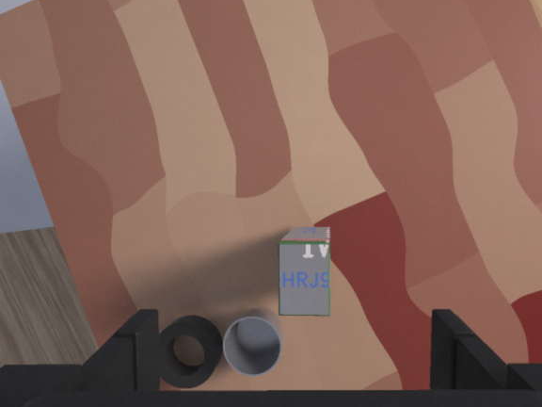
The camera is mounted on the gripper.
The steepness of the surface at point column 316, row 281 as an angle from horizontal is 0°.
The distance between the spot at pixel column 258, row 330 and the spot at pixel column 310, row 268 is 5 inches.
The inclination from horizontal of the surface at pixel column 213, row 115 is 0°.
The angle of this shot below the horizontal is 82°.
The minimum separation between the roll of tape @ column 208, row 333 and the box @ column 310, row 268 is 3 inches.
